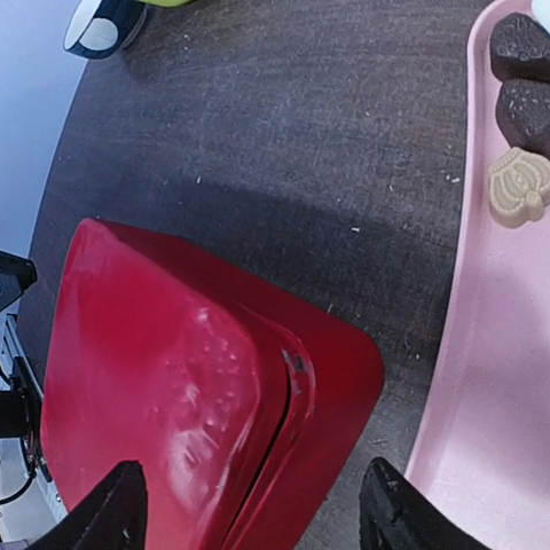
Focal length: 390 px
The chocolate @ (535, 111) lies roughly 5.7 inches from the fingertips.
Looking through the wrist camera, the vertical separation between the gripper's forward line and the pink tray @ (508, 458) is 0.6 inches down.
In the photo, the pink tray is found to the right of the gripper.
The remaining forward travel before the fingers are even with the pink tray is 0.3 inches.
